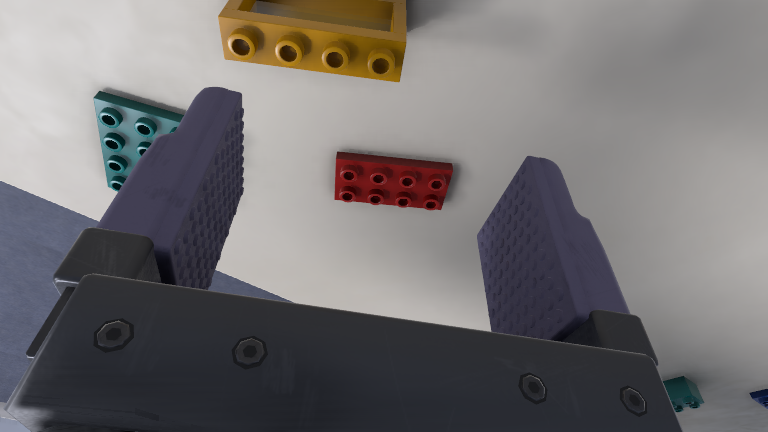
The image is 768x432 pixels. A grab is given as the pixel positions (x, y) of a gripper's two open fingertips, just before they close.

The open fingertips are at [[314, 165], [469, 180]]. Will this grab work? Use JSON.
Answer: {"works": true}

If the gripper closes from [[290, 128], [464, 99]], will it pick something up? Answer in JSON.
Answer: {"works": false, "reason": "misses"}

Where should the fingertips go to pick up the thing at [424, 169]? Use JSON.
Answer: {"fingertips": [[324, 165], [459, 184]]}

